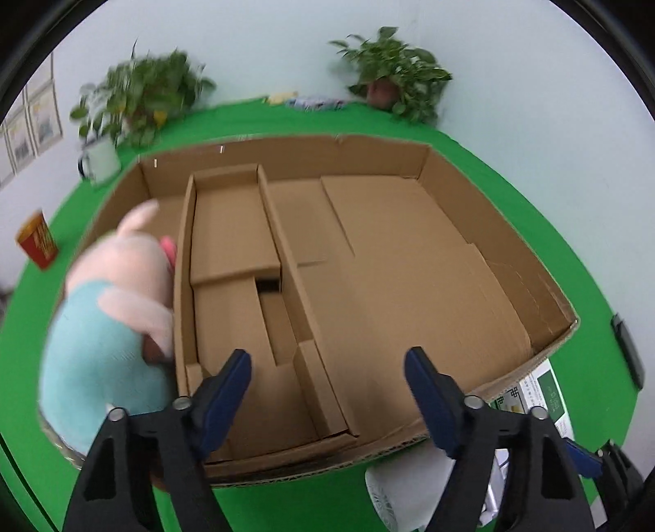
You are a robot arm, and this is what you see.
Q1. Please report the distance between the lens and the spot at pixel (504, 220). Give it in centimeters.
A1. ~24.0 centimeters.

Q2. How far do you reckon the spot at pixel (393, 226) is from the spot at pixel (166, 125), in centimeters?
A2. ~88.2 centimeters.

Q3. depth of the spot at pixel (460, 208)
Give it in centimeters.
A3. ~31.0 centimeters.

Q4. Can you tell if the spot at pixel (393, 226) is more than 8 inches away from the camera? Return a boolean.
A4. True

